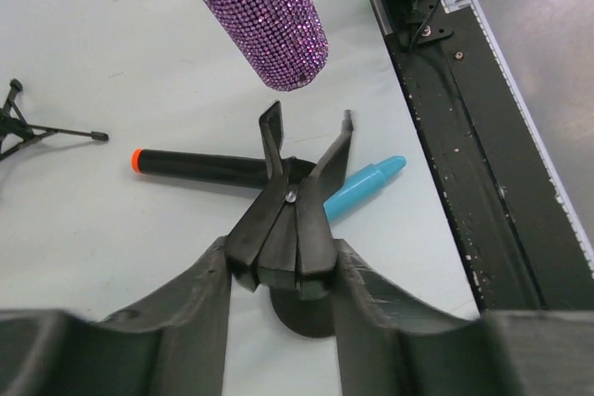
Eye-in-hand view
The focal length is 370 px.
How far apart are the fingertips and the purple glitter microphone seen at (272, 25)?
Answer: about 3.5 inches
